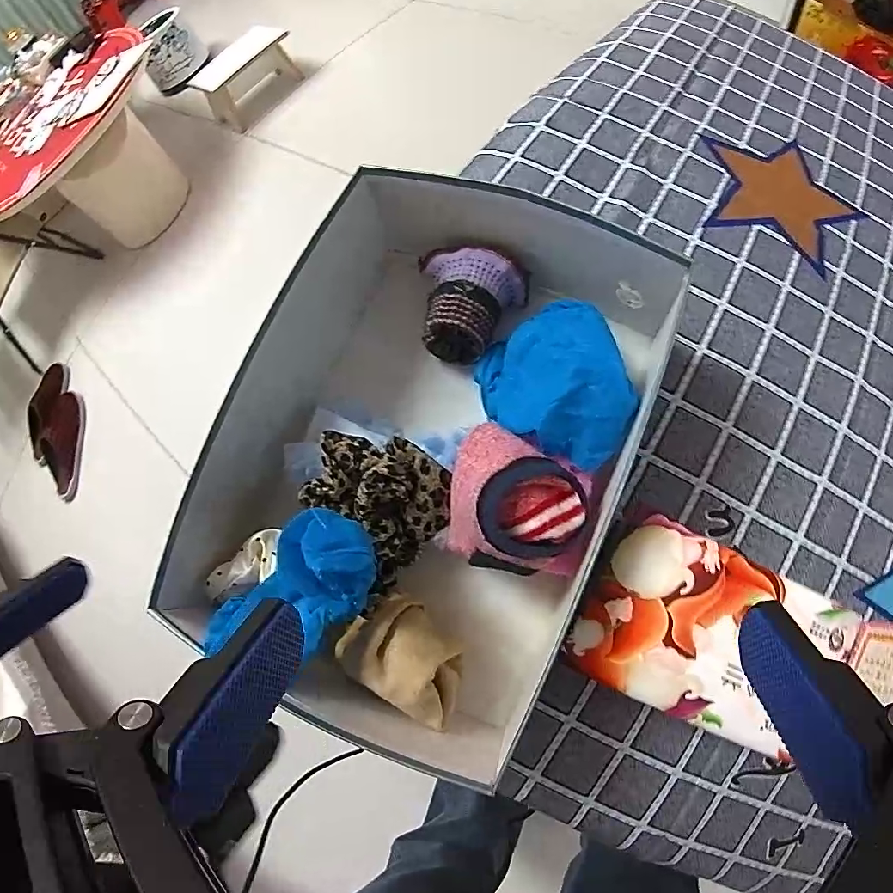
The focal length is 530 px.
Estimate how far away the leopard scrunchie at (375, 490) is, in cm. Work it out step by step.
Actual size ~ 7.7 cm
Edge pixels: (318, 446), (424, 543)
Apparent size = sqrt((424 - 318)**2 + (543 - 446)**2) = 144 px
Distance from the camera = focal length * actual size / apparent size = 530 * 7.7 / 144 = 28.3 cm
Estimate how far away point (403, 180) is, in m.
0.271
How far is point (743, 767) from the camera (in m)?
0.271
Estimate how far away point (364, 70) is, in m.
1.141
